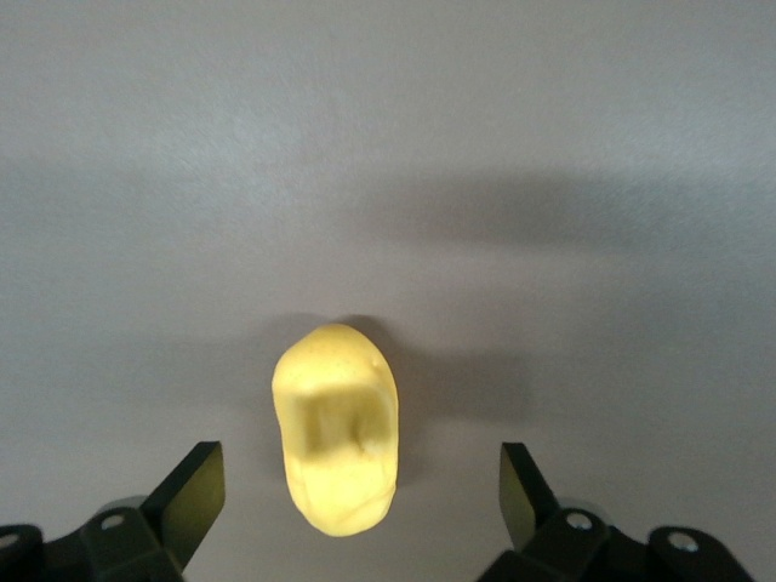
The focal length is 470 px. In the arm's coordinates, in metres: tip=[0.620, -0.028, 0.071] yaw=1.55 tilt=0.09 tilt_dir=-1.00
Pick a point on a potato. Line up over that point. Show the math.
Potato: at (336, 427)
Spot straight below the gripper: (369, 447)
Offset right in the picture: about -0.012 m
Offset up in the picture: about 0.010 m
Picture right, in the arm's axes = (cos(yaw), sin(yaw)) = (cos(1.55), sin(1.55)) = (0.021, 1.000)
Picture up, in the arm's axes = (-sin(yaw), cos(yaw)) = (-1.000, 0.021)
Move = offset right * picture right + offset up * picture up = -0.012 * (0.021, 1.000) + 0.010 * (-1.000, 0.021) = (-0.010, -0.012) m
Goal = tip + move = (0.620, -0.028) + (-0.010, -0.012) = (0.610, -0.040) m
Distance to move = sqrt((-0.010)^2 + (-0.012)^2) = 0.016 m
Lined up to begin with (within 0.02 m)? 0.016 < 0.02, so yes
